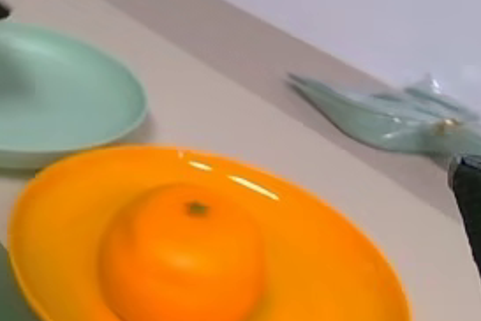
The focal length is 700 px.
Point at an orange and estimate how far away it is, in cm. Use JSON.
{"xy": [180, 247], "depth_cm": 30.6}
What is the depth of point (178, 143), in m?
0.481
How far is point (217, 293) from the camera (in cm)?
29.9
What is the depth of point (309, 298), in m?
0.344
